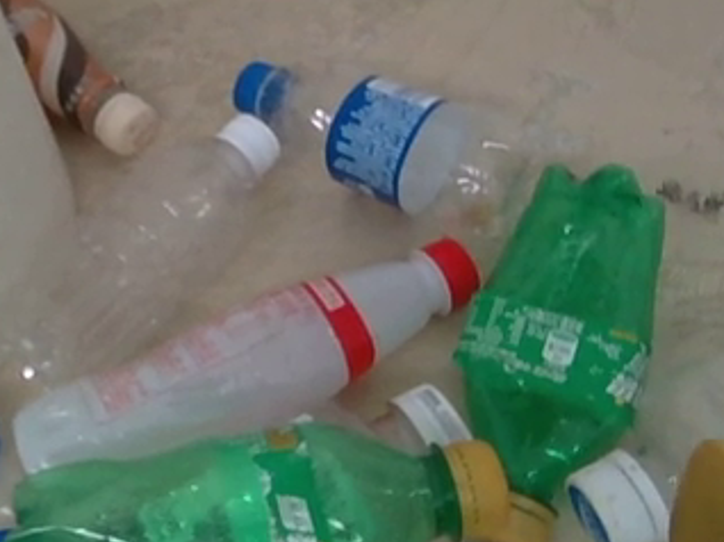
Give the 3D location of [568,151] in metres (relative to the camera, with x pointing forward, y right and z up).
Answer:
(0.465, 0.102, 0.061)

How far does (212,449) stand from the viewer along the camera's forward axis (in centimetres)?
29.5

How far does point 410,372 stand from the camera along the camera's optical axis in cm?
40.6

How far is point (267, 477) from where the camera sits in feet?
0.937

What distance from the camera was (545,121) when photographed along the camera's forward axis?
477mm

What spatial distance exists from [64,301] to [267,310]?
8.9cm

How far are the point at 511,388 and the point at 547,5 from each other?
25.8 centimetres

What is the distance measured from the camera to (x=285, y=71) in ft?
1.500

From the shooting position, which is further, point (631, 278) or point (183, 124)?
point (183, 124)

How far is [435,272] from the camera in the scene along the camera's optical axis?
0.400 meters

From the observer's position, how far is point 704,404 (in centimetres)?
33.2

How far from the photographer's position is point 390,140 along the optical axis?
0.408 m

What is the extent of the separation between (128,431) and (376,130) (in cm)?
17.3

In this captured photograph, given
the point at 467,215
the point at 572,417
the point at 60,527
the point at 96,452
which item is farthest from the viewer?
the point at 467,215

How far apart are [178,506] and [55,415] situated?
8.3cm

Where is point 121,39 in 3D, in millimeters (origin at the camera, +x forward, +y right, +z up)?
(544, -152, 146)

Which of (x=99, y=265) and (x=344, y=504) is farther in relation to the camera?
(x=99, y=265)
